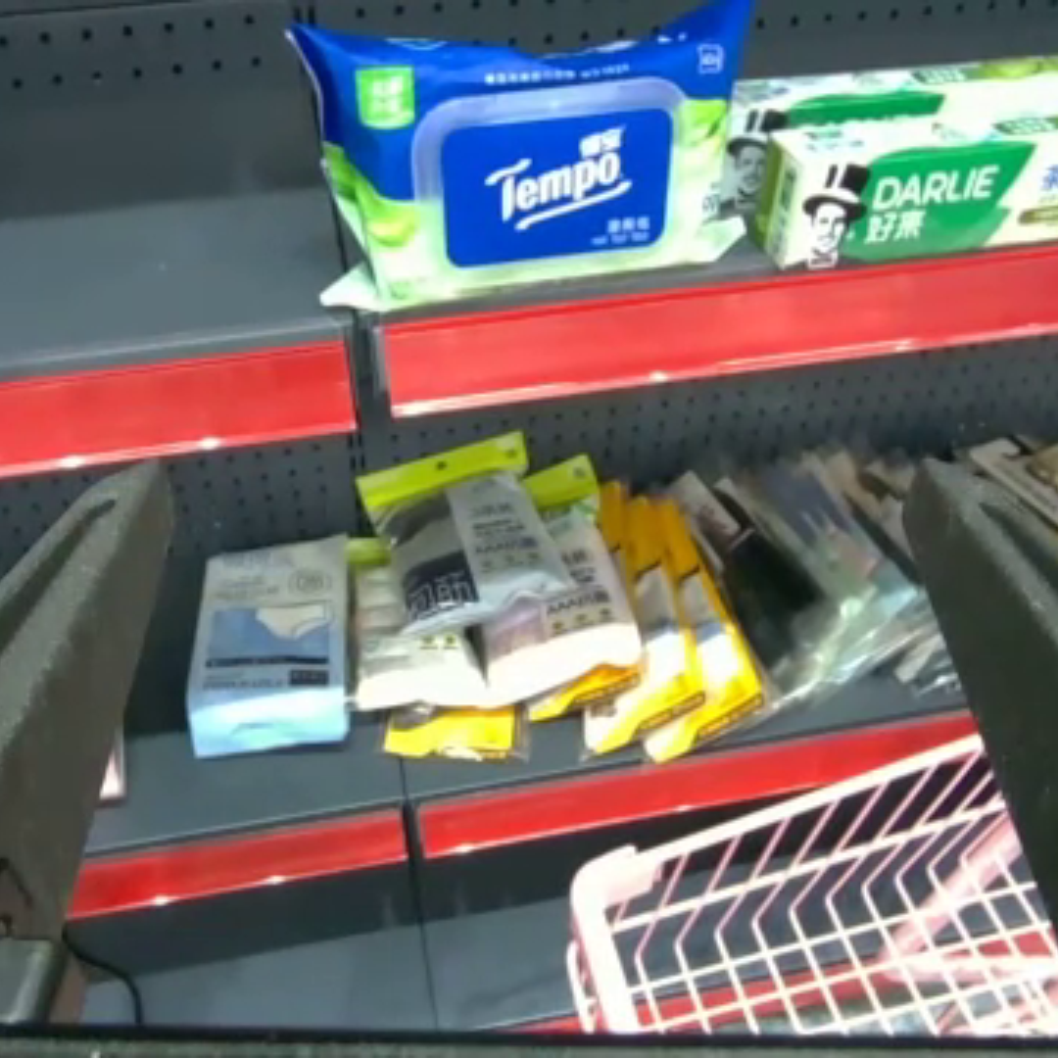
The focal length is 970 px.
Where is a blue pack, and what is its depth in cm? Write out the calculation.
Position in the image: (524, 166)
Endpoints: (327, 168), (722, 143)
Span in pixels = sqrt((722 - 327)^2 + (168 - 143)^2) = 396 px
Real span: about 16.6 cm
Distance = focal length * real span / span in pixels = 970 * 16.6 / 396 = 40.7 cm
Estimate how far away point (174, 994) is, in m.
0.99
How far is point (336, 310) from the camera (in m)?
0.43
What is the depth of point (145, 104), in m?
0.60
